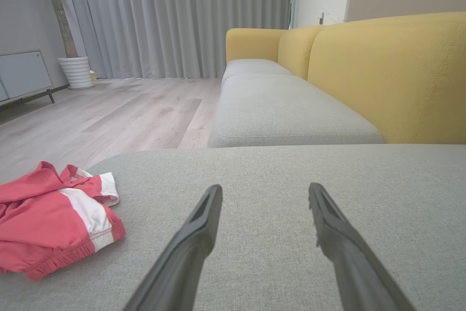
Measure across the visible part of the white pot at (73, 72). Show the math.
Actual size ~ 28.3 cm
Endpoints: (65, 75), (89, 69)
Size in the image = sqrt((89 - 65)**2 + (75 - 69)**2) = 25 px
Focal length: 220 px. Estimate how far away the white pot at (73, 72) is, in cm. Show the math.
Depth = focal length * actual size / size in the image = 220 * 28.3 / 25 = 249.0 cm
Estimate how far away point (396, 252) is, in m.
0.244
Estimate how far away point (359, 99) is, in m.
0.904
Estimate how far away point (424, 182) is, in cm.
35.6
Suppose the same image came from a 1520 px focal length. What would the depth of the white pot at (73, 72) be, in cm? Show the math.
Depth = focal length * actual size / size in the image = 1520 * 28.3 / 25 = 1720.6 cm
